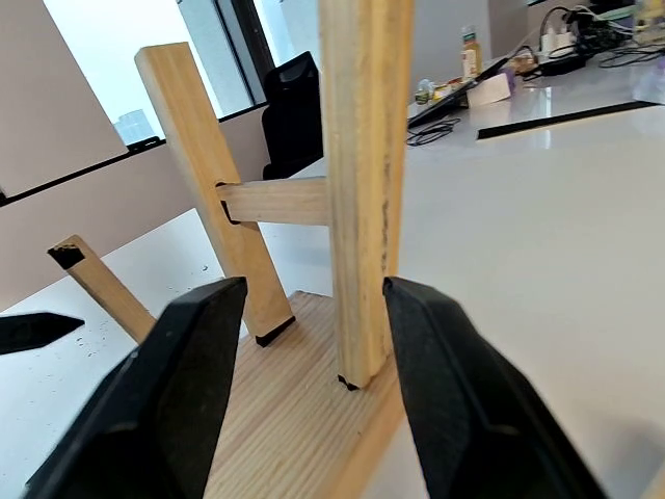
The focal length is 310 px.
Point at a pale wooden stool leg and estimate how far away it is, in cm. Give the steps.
Position in the image: (167, 68)
Edges: (158, 45), (273, 337)
Size in pixels = √((273 − 158)² + (337 − 45)²) = 314 px
True size ≈ 21.1 cm
Depth = focal length × true size ÷ size in pixels = 310 × 21.1 ÷ 314 = 20.8 cm
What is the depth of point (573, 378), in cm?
16.5
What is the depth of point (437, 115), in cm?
87.2
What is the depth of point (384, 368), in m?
0.188
